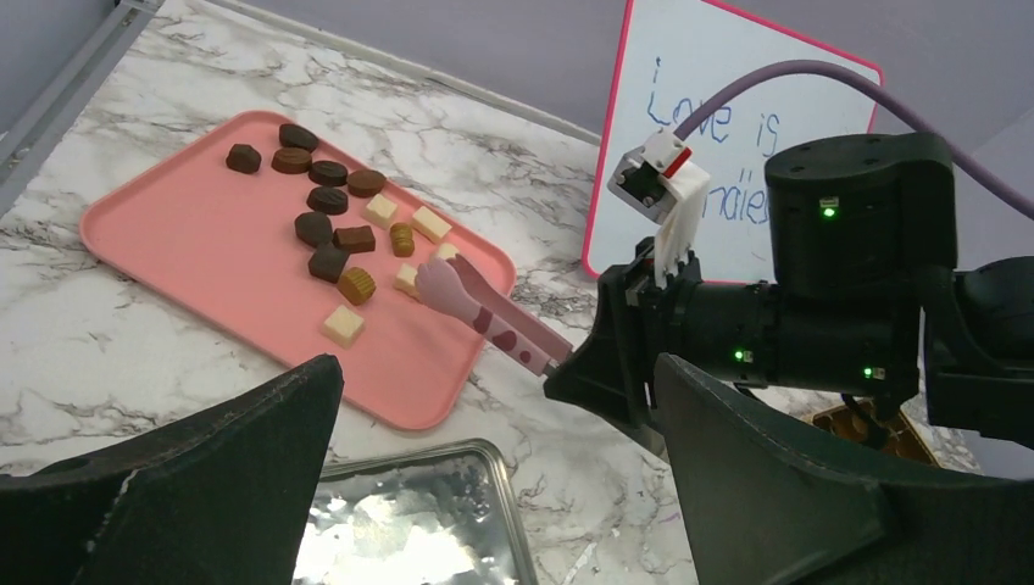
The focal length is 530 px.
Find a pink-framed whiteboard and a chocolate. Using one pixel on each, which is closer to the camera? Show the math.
Pink-framed whiteboard: at (698, 43), depth ~ 54.2 cm
Chocolate: at (328, 200), depth ~ 47.8 cm
Depths: 47.8 < 54.2
Answer: chocolate
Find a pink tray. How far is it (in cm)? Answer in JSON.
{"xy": [192, 228], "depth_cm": 41.9}
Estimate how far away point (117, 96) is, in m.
0.461
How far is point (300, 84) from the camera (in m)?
0.568
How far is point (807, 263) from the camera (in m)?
0.239
